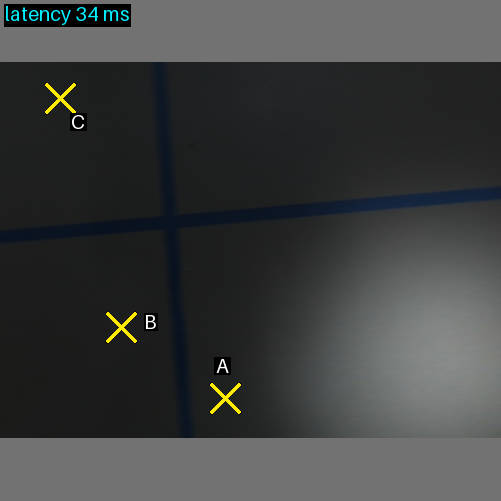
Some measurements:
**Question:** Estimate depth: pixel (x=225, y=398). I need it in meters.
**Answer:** 0.286 m

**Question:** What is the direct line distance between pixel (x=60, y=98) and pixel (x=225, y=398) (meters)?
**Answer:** 0.270 m

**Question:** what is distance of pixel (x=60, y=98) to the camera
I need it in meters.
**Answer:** 0.285 m

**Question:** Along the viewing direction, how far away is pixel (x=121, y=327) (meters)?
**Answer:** 0.285 m

